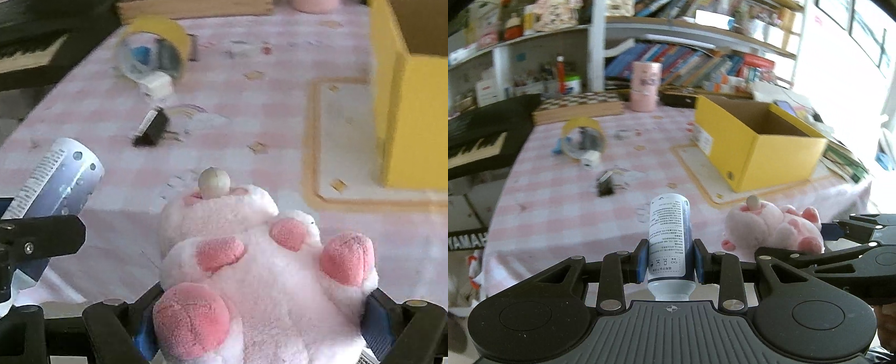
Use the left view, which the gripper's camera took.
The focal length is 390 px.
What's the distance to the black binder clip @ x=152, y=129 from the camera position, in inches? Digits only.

15.0

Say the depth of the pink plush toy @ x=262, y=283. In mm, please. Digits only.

108

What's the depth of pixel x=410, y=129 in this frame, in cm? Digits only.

25.4

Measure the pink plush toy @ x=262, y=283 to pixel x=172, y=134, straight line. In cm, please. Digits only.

30.1

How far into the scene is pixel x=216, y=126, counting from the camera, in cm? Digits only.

39.1

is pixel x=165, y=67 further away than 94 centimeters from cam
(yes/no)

No.

